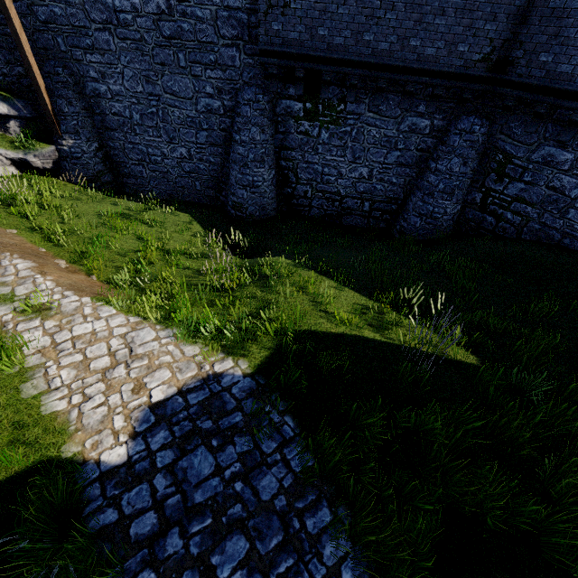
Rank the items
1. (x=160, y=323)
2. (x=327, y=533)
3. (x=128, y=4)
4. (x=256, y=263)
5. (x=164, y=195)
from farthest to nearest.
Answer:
(x=164, y=195) → (x=128, y=4) → (x=256, y=263) → (x=160, y=323) → (x=327, y=533)

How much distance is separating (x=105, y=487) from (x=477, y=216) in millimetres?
14216

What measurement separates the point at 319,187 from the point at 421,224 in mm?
4843

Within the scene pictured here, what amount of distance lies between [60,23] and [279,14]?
8.67 meters

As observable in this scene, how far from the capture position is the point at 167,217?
42.0 feet

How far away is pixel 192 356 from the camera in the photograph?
18.1ft

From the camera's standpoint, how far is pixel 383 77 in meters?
10.2

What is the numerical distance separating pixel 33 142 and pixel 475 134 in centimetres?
1812

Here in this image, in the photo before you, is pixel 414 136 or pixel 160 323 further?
pixel 414 136

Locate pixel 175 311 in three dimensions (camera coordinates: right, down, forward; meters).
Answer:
(-2.58, 0.50, 6.59)

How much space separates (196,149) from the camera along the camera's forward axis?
43.9ft

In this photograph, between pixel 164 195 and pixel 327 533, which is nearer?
pixel 327 533

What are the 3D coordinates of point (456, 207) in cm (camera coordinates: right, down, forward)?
(676, -330, 1166)

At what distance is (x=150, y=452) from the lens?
413 centimetres

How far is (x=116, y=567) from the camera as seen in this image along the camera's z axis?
129 inches

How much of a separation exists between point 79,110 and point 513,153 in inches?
692

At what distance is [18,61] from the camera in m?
12.1

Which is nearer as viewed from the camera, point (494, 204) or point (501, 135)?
point (501, 135)

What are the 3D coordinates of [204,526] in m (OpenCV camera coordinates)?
(-1.05, 2.95, 3.60)

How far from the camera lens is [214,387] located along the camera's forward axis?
502cm

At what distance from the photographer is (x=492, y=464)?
4.27 metres

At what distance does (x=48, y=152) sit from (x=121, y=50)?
5531 millimetres

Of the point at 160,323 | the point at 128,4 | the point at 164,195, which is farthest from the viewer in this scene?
the point at 164,195
